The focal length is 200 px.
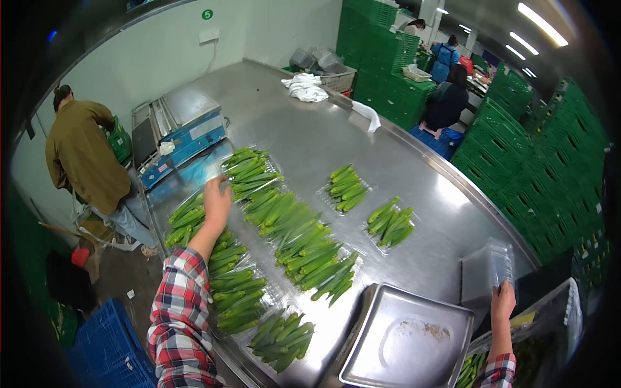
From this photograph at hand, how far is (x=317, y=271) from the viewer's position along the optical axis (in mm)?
446

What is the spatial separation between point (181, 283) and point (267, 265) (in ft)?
0.87

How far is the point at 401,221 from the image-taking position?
1.926 ft

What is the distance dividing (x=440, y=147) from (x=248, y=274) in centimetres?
233.5

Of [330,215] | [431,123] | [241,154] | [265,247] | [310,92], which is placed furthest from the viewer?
[431,123]

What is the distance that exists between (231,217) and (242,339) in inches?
14.33

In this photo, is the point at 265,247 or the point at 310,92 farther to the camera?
the point at 310,92

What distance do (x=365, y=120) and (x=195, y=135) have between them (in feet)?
2.58

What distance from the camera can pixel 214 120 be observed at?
669 millimetres

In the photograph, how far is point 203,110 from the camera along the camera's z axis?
0.62 m

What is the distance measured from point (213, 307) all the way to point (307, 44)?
2175 mm

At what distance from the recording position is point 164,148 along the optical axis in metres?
0.56

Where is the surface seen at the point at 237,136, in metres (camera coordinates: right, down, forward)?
(-0.350, -0.262, 0.827)

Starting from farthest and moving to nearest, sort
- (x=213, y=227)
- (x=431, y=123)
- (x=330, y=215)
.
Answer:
(x=431, y=123), (x=330, y=215), (x=213, y=227)

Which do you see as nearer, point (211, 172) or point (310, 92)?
point (211, 172)

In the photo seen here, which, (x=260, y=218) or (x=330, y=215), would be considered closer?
(x=260, y=218)

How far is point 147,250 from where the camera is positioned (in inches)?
41.87

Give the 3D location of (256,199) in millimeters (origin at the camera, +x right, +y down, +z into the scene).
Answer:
(-169, 14, 568)

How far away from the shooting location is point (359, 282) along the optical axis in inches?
19.51

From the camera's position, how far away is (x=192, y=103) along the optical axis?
2.123ft

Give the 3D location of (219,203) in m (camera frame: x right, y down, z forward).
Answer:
(-0.202, 0.019, 0.391)

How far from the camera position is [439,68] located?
69.79 inches

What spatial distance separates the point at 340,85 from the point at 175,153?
186.3cm
